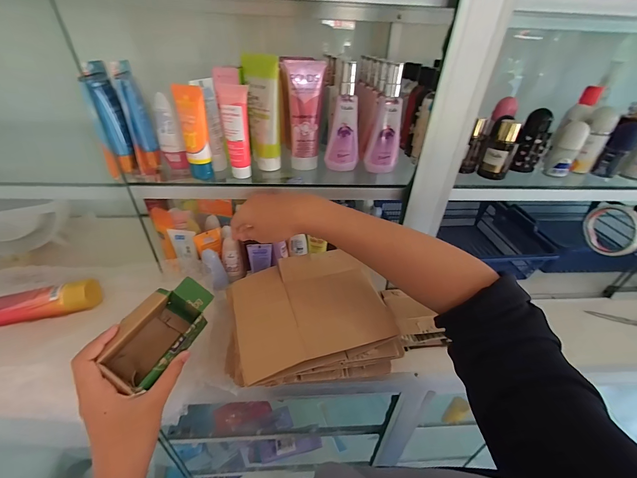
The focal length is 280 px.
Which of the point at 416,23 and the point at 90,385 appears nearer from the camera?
the point at 90,385

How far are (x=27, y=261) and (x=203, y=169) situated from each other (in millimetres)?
467

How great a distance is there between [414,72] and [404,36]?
2.72 inches

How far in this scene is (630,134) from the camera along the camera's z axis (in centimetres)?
46.6

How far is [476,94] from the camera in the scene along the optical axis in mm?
347

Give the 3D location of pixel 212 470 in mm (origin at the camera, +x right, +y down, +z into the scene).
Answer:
(-394, 859, 1054)

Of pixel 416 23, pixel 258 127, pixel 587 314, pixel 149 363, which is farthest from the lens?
pixel 587 314

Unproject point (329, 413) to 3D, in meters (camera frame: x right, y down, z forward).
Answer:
(0.048, 0.739, 1.200)

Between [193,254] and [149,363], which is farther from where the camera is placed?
[193,254]

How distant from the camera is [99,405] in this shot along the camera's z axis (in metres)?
0.277

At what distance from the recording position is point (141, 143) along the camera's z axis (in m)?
0.430

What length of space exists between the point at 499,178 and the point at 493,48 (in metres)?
0.232

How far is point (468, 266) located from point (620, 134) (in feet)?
1.365

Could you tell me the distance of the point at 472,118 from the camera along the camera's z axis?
36.0 centimetres

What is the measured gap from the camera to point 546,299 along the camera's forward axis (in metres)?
0.626

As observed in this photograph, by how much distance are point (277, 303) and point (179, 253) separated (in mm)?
277

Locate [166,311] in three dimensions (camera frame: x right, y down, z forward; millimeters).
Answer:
(-206, 98, 386)

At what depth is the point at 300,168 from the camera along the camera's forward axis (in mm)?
486

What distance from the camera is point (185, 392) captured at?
0.418 metres

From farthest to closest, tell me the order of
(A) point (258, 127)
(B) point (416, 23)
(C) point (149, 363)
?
(B) point (416, 23)
(A) point (258, 127)
(C) point (149, 363)

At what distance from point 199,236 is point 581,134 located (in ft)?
2.231

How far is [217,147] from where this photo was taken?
1.462ft

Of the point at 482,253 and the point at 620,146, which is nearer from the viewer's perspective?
the point at 620,146
